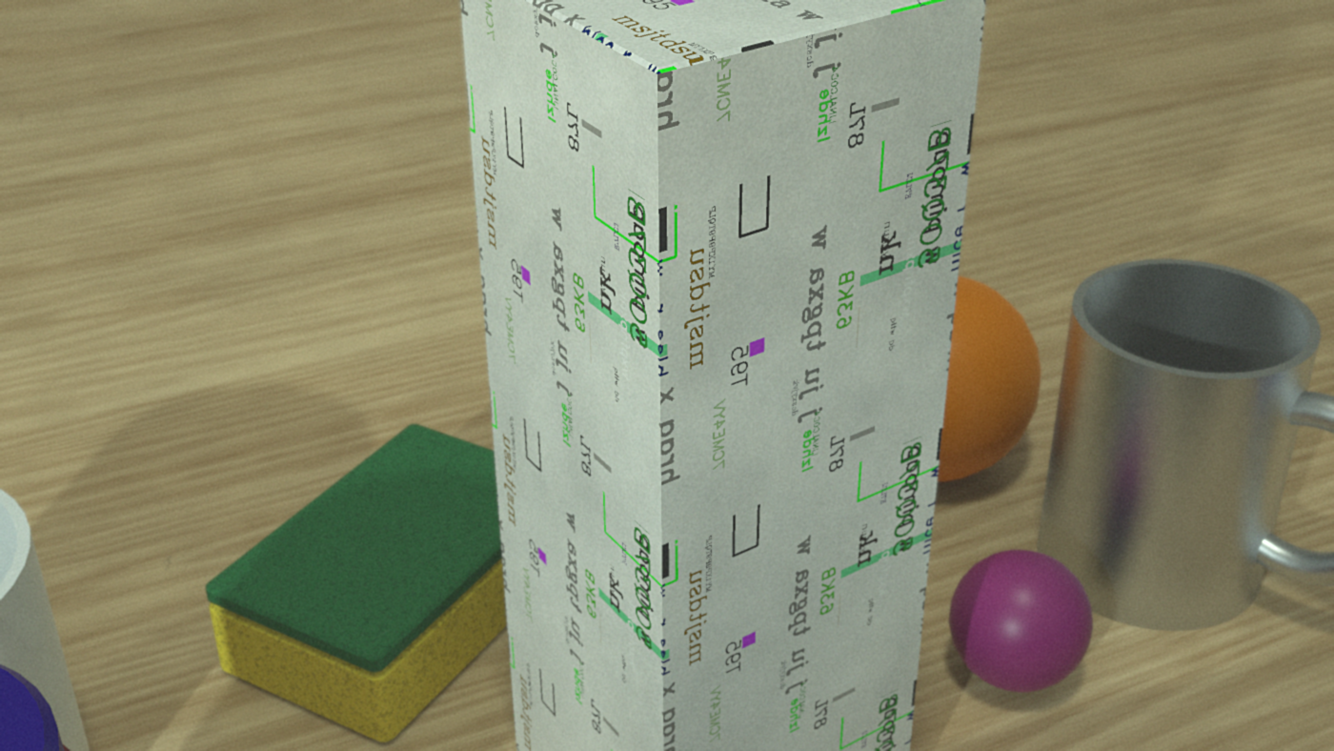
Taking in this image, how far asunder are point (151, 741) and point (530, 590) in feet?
0.431

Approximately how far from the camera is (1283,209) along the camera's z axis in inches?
28.47

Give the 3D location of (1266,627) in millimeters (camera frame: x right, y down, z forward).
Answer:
(179, 75, 487)

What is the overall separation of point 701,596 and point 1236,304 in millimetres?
234

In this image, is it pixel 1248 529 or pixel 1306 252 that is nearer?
pixel 1248 529

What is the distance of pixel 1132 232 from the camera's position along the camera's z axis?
0.705 m

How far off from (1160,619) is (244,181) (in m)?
0.465

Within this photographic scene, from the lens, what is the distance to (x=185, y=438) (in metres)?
0.575

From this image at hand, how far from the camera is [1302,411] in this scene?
0.452 meters

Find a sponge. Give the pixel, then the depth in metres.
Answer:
[372, 586], 0.455 metres

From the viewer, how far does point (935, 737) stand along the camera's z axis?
44.9cm

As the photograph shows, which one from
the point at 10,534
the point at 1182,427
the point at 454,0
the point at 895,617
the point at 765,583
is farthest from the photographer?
the point at 454,0

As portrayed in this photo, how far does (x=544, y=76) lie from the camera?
0.308 meters

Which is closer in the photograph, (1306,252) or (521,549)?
(521,549)

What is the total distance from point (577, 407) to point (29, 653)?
154 millimetres

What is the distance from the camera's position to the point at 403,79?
0.858m

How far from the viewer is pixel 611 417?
1.076 ft

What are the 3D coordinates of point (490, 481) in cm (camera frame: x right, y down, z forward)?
(-5.4, 3.2, 49.6)
